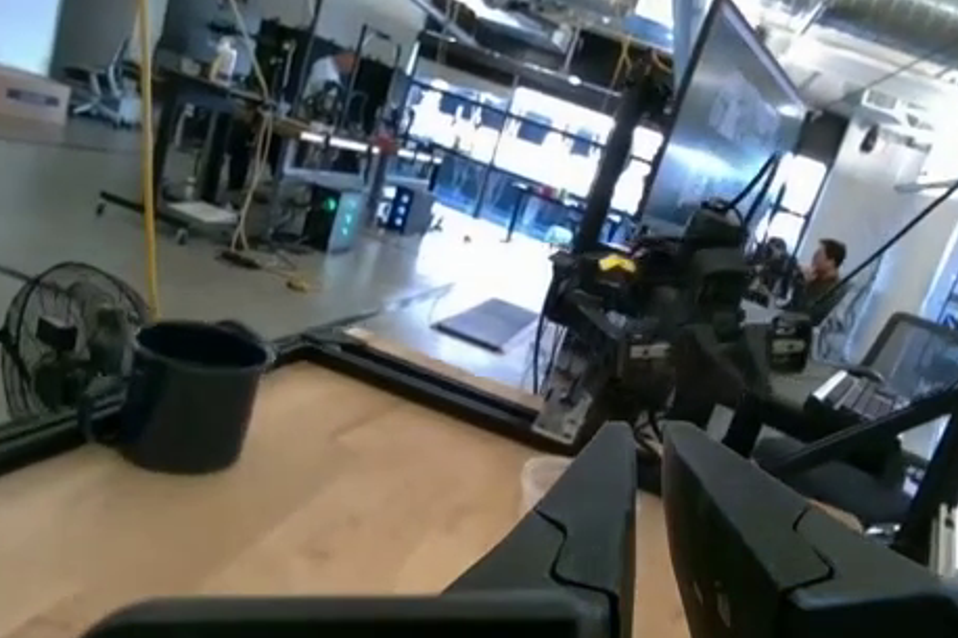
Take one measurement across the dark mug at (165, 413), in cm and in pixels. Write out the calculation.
Physical span ≈ 12.1 cm
Edges: (147, 467), (198, 323)
Span in pixels = sqrt((198 - 147)^2 + (467 - 323)^2) = 153 px
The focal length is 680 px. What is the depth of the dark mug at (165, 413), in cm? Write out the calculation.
Distance = focal length * physical span / span in pixels = 680 * 12.1 / 153 = 53.8 cm
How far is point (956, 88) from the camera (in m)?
4.916
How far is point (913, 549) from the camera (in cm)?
74.0
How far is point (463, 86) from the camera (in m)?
5.684
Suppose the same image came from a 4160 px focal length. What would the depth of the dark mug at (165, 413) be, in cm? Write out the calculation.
Distance = focal length * physical span / span in pixels = 4160 * 12.1 / 153 = 329.0 cm
